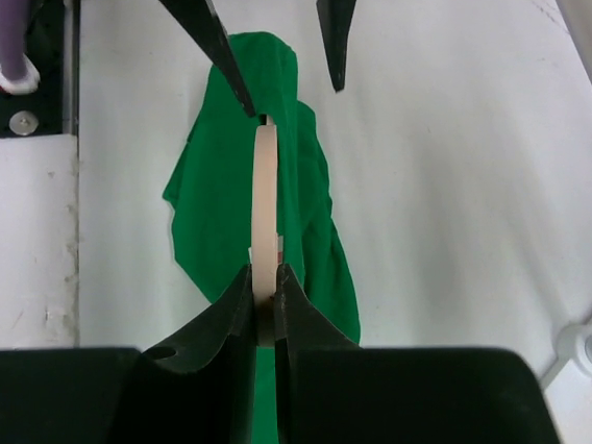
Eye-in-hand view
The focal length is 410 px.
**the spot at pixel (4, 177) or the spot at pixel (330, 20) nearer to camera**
the spot at pixel (330, 20)

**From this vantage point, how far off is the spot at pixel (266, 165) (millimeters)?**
about 131 millimeters

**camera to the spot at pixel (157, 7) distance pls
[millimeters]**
about 526 millimeters

